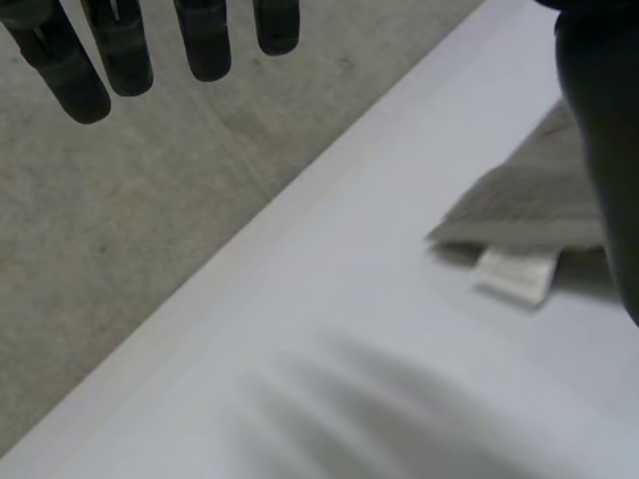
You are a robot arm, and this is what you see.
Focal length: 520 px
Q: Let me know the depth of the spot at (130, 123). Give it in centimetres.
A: It's 61.6 cm away.
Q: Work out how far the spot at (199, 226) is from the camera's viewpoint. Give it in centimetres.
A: Around 66.3 cm.
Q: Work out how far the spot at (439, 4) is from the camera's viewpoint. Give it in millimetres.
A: Close to 822 mm.
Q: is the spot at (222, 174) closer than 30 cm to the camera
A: No.
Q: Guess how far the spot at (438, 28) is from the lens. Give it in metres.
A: Its depth is about 0.822 m.
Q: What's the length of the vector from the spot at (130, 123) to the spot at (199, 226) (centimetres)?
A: It's about 15.1 cm.
